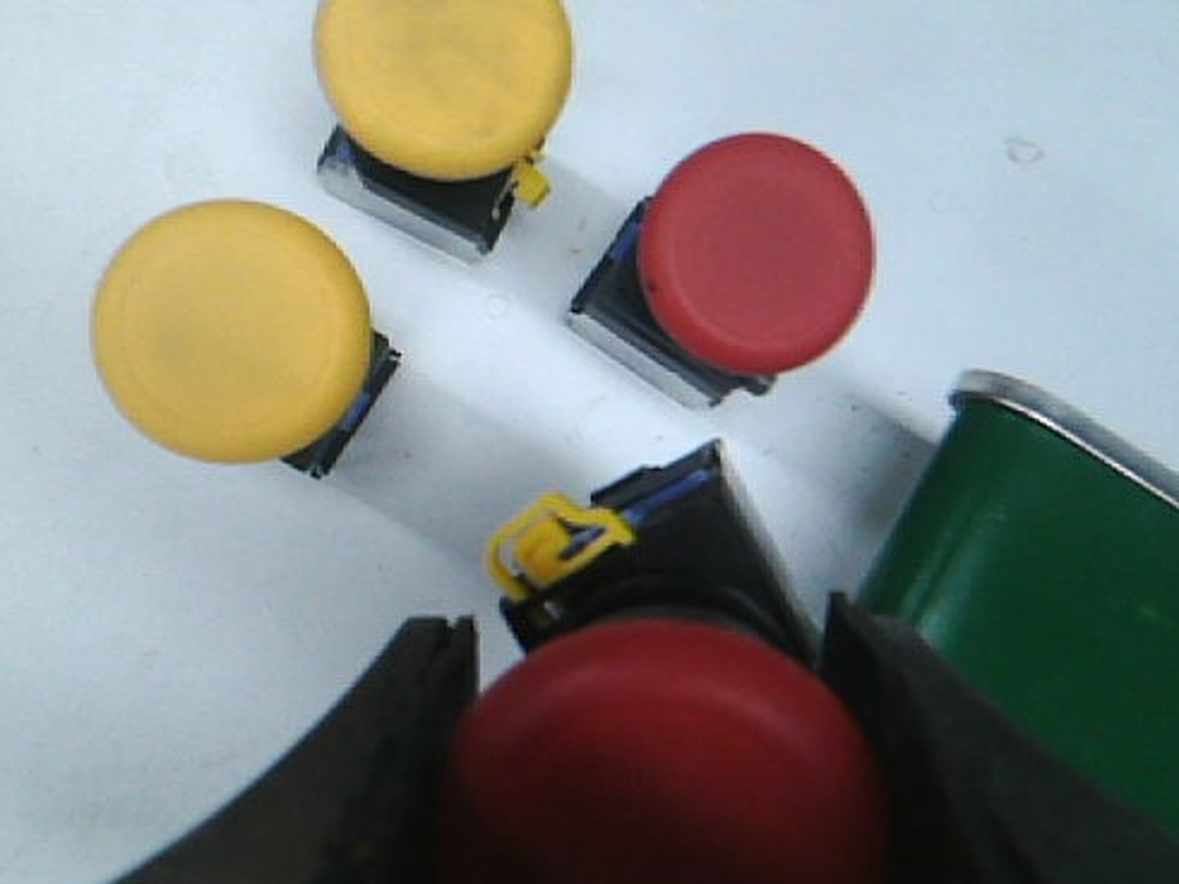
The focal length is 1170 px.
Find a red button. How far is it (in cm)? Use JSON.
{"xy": [757, 229], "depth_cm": 18.7}
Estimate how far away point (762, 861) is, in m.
0.095
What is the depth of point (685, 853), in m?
0.095
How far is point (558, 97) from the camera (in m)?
0.183
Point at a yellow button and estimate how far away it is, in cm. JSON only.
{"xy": [229, 311], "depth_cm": 17.0}
